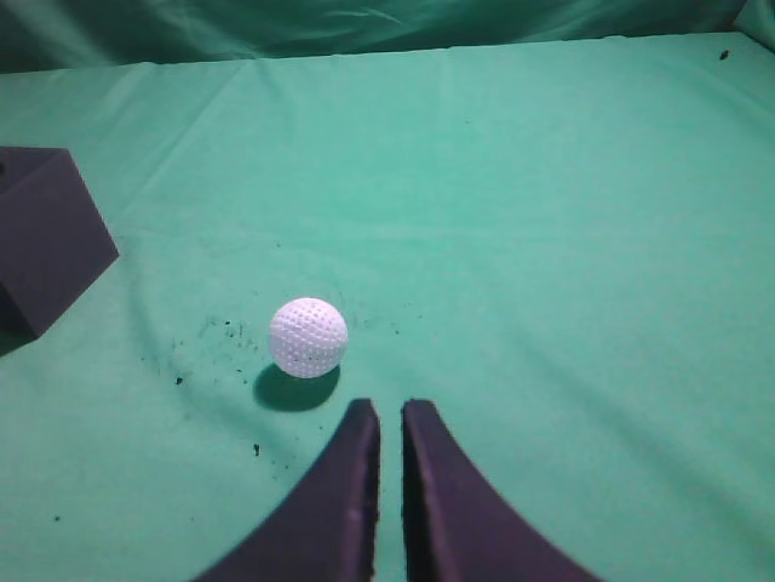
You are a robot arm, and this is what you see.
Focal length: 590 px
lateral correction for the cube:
Left
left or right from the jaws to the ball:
Left
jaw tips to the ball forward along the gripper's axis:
138 millimeters
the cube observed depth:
340 millimeters
